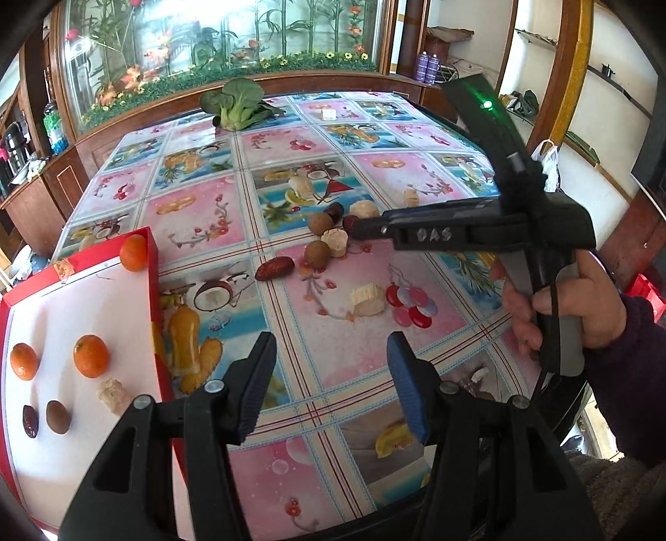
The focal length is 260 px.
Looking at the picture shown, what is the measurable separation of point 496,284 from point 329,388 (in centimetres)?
18.4

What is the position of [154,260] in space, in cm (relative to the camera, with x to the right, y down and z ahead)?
(-15.7, -1.3, 19.0)

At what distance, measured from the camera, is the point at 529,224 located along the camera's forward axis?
0.100 m

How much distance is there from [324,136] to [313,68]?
1.113 m

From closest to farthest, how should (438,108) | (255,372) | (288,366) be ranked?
1. (255,372)
2. (288,366)
3. (438,108)

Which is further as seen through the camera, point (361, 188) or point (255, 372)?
point (361, 188)

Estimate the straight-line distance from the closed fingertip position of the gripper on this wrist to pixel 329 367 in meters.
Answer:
0.040

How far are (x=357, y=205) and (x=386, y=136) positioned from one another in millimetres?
262

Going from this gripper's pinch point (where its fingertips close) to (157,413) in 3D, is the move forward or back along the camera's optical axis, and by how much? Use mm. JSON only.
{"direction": "back", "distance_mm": 69}

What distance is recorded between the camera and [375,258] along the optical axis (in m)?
0.223

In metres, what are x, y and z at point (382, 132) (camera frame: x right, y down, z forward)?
(0.099, -0.266, 0.422)

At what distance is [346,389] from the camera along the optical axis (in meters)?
0.151

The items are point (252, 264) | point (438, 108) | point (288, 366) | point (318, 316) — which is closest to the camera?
point (288, 366)

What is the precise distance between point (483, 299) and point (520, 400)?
158 millimetres

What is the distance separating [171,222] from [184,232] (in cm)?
3.2

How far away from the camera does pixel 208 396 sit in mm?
68

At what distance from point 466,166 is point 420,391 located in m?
0.426

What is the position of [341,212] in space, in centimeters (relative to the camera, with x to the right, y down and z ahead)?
(1.1, -6.2, 24.9)

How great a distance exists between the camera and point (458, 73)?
1191mm

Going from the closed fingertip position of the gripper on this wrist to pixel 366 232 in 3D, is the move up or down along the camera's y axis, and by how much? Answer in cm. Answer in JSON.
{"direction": "up", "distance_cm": 6.9}

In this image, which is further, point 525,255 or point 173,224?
point 173,224

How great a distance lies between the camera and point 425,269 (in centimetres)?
21.9

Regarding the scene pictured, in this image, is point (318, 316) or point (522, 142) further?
point (318, 316)

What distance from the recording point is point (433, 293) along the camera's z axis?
0.664ft

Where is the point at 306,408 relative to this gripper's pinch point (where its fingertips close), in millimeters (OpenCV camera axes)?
(-14, 47, 11)

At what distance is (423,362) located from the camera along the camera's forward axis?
91 mm

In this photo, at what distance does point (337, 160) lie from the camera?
331 mm
